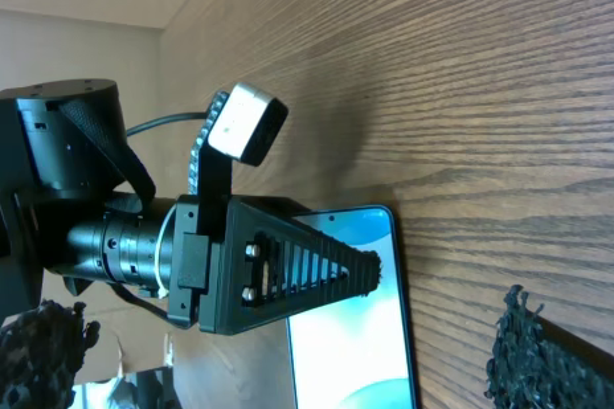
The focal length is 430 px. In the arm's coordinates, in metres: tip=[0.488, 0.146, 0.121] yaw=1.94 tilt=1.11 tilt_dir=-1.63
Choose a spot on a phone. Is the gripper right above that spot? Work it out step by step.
Phone: at (347, 336)
Where the gripper would land: (605, 258)
Offset right in the image ≈ -0.161 m
Offset up in the image ≈ -0.093 m
Image right, in the arm's axes = (cos(yaw), sin(yaw)) = (cos(1.94), sin(1.94)) = (-0.361, 0.933)
Image up, in the arm's axes = (-sin(yaw), cos(yaw)) = (-0.933, -0.361)
Move = offset right × image right + offset up × image up = -0.161 × (-0.361, 0.933) + (-0.093) × (-0.933, -0.361) = (0.145, -0.117) m
Target = tip + move = (0.488, 0.146) + (0.145, -0.117) = (0.633, 0.029) m
Distance to move = √(0.145² + (-0.117)²) = 0.186 m
Lined up (within 0.02 m)? 0.186 ≥ 0.02, so no
